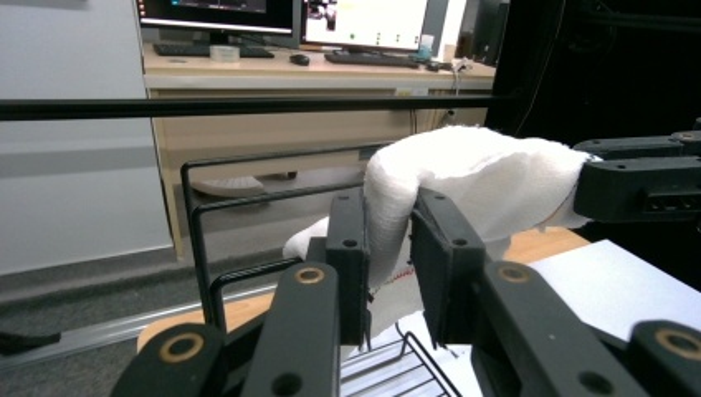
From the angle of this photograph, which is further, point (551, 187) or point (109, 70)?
point (109, 70)

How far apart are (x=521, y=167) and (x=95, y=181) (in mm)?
1340

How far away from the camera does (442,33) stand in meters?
2.292

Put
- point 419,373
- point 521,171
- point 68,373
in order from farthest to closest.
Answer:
point 68,373 > point 419,373 > point 521,171

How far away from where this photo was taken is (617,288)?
1.873 ft

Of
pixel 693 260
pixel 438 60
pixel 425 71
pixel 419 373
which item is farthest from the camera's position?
pixel 438 60

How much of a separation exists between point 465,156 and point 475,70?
191.0 cm

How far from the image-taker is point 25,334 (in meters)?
1.065

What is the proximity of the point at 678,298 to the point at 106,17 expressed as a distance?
4.616 ft

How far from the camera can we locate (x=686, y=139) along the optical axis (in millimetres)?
149

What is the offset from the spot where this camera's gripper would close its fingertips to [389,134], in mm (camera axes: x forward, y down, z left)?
(1540, -296, -175)

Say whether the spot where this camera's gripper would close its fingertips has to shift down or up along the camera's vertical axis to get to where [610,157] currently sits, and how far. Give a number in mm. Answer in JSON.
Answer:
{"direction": "up", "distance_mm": 23}

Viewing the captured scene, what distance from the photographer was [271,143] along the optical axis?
141.1 cm

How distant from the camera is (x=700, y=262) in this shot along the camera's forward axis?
1.123 meters

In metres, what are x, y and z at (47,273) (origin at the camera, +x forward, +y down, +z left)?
(1.194, 0.256, 1.016)

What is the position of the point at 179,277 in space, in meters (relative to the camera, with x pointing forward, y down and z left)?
(1.342, 0.299, 0.639)

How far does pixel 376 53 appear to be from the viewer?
175.4cm

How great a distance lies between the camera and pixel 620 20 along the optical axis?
1.224 m

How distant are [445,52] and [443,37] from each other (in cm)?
25.7

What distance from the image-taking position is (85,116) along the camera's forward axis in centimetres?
80.4

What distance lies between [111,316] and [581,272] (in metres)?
1.315

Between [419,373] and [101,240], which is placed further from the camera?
[101,240]

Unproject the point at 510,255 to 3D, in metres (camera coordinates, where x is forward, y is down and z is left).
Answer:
(0.638, 0.104, -0.288)

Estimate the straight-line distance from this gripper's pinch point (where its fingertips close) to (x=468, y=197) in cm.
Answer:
2.8

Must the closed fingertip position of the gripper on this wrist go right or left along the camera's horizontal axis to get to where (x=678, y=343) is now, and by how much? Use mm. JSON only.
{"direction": "right", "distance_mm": 38}

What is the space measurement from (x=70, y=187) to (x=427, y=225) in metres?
1.365

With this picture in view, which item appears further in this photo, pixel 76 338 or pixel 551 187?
pixel 76 338
